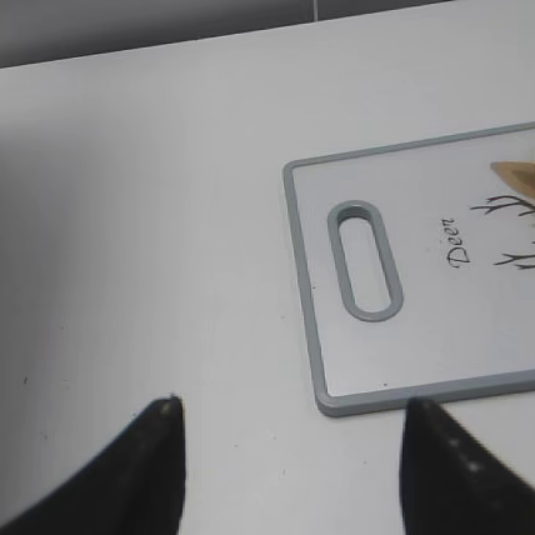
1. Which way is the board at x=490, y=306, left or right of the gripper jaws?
Right
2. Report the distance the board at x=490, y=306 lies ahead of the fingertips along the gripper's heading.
25.9 centimetres
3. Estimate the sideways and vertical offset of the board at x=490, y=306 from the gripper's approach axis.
12.8 centimetres right / 7.9 centimetres down
